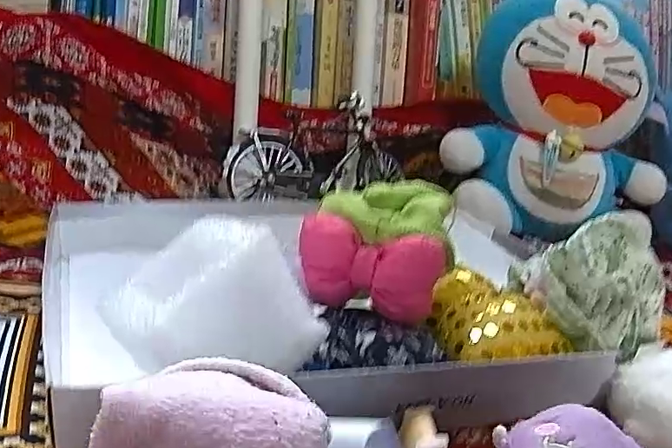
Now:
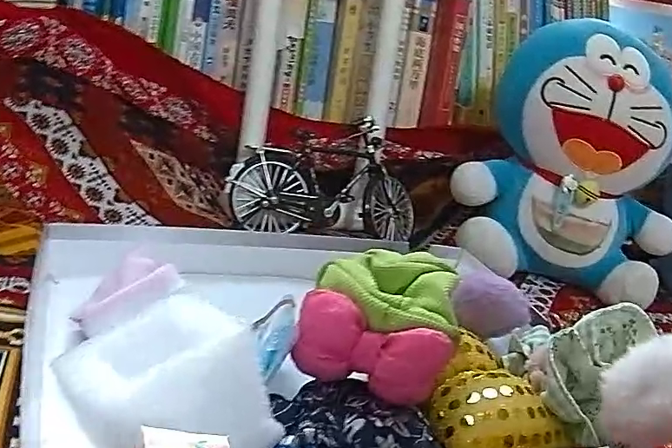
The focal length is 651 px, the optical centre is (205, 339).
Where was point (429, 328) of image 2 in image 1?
[420, 235]
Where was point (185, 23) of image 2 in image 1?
[172, 20]
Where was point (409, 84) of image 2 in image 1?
[391, 65]
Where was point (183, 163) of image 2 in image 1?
[181, 154]
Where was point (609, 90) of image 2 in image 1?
[580, 46]
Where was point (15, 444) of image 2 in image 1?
[38, 388]
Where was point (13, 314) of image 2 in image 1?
[28, 287]
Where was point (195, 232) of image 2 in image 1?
[198, 204]
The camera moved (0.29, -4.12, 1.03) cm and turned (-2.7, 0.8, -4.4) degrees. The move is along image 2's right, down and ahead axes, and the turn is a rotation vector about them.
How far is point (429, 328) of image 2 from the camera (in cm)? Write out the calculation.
Same point in image 1: (420, 235)
Lens distortion: too large to triangulate
Depth ≈ 24.3 cm
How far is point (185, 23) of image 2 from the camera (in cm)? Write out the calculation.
Same point in image 1: (172, 20)
Lens distortion: too large to triangulate
Depth ≈ 49.1 cm
